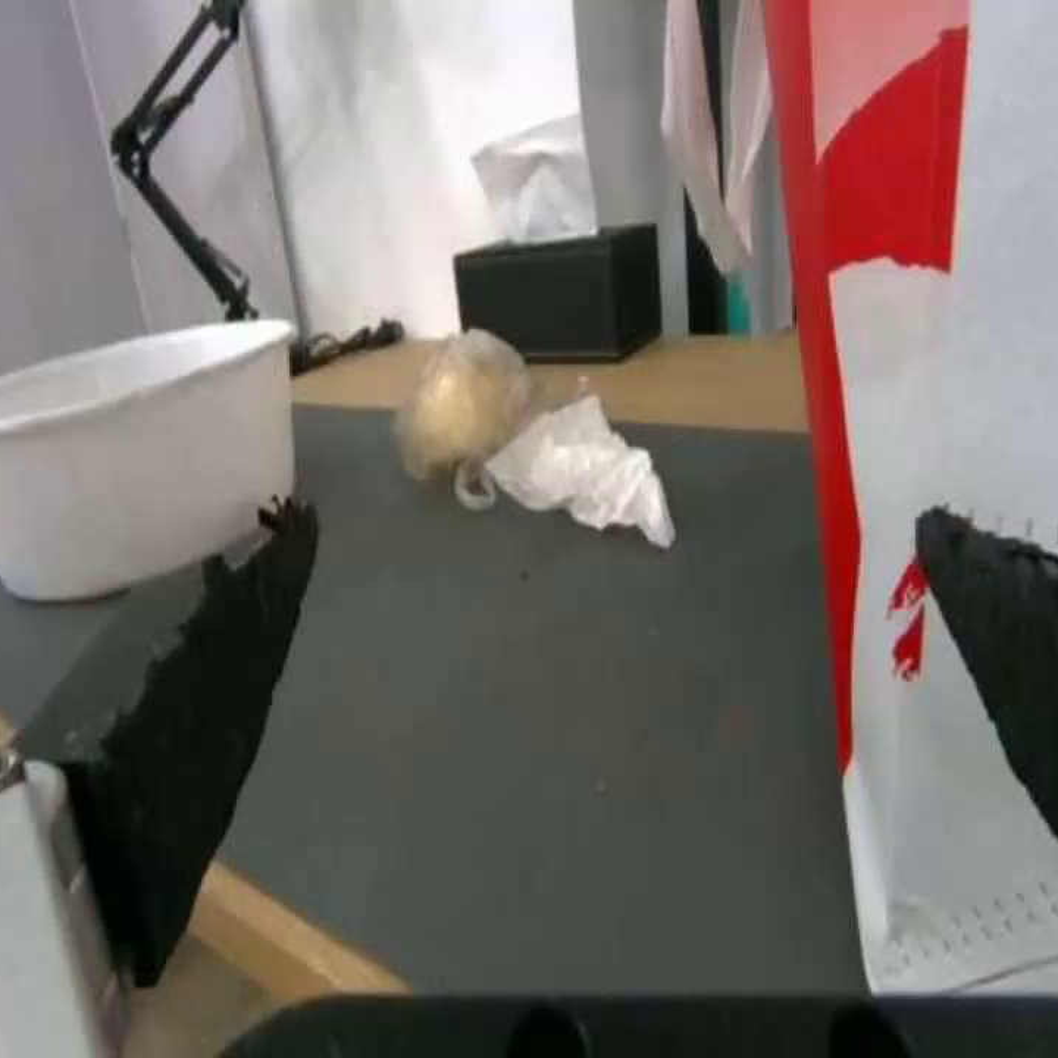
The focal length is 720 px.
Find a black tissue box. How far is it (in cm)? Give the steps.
Position in the image: (570, 299)
Opposite edges: (460, 311), (659, 289)
Size in pixels = sqrt((659 - 460)**2 + (311 - 289)**2) = 200 px
Actual size ~ 22.7 cm
Distance = focal length * actual size / size in pixels = 720 * 22.7 / 200 = 81.7 cm
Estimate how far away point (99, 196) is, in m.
1.25
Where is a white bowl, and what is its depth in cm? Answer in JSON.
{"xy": [100, 468], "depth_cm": 39.5}
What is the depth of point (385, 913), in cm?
21.8
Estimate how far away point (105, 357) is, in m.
0.57
